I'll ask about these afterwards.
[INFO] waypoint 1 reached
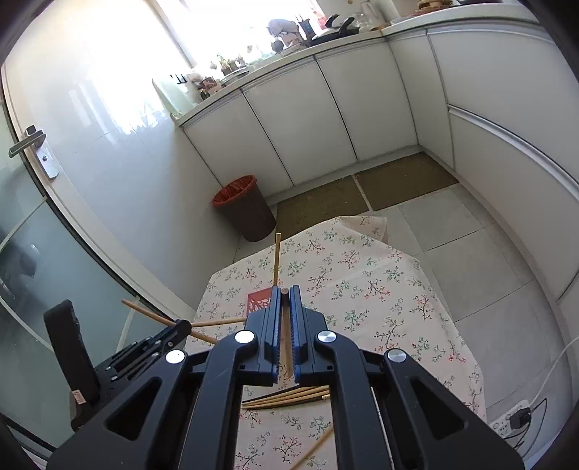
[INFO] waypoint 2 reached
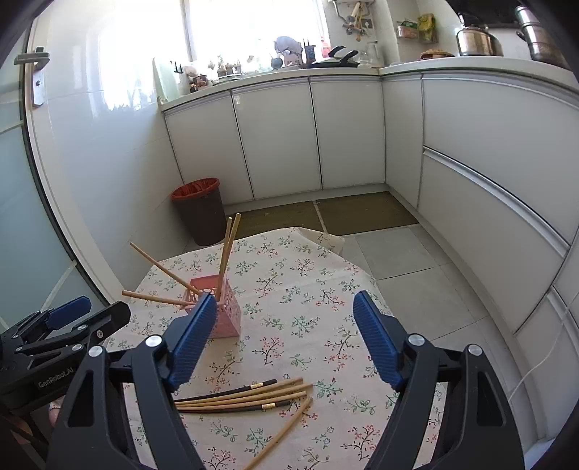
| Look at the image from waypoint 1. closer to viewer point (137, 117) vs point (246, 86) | point (137, 117) |
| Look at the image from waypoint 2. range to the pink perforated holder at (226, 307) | 35 cm |
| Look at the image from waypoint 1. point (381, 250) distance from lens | 50 cm |
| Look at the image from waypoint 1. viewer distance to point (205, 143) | 113 cm |
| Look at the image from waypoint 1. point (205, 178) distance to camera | 118 cm |
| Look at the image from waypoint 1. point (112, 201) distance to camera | 59 cm |
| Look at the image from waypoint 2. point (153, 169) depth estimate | 90 cm |
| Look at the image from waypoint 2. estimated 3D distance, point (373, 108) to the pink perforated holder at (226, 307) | 121 cm |
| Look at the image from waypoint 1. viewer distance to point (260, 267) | 64 cm |
